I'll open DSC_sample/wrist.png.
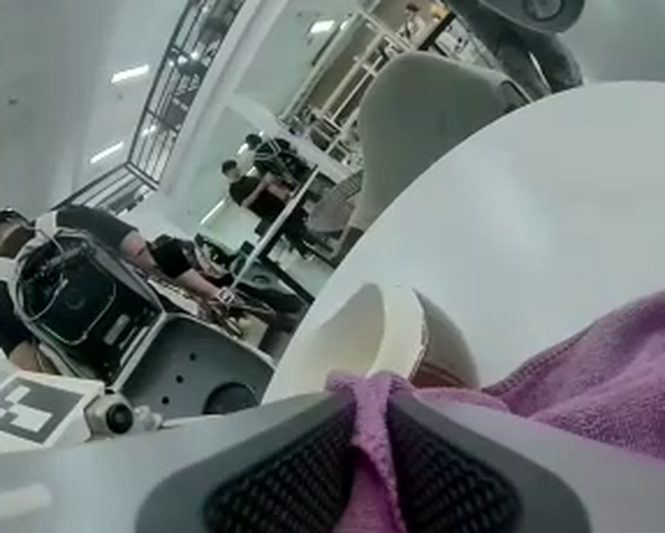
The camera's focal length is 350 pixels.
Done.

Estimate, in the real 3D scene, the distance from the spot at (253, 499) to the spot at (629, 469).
Approx. 3.1 inches.
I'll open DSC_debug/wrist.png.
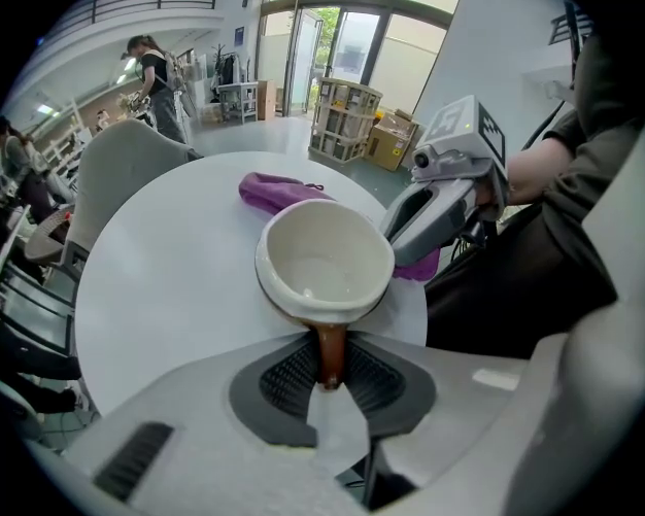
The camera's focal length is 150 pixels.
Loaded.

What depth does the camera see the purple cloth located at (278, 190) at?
Approx. 6.7 inches.
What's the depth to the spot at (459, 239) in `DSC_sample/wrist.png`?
Approx. 10.6 inches.
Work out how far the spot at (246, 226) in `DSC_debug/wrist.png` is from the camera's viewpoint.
Approx. 7.1 inches.
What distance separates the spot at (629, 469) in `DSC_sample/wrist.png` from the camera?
Approx. 2.2 inches.
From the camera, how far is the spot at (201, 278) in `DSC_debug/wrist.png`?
Approx. 5.4 inches.
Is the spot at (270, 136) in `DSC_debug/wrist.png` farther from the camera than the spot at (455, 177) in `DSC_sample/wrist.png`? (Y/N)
Y.
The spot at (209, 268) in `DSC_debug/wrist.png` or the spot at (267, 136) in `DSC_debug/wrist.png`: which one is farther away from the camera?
The spot at (267, 136) in `DSC_debug/wrist.png`.
